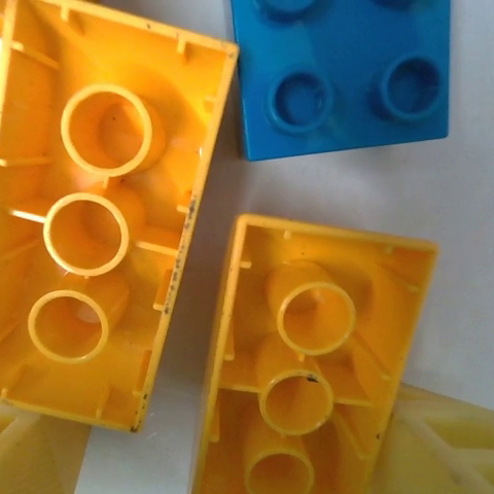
Q: sideways offset the flat blue brick vs gripper
A: 18 millimeters to the right
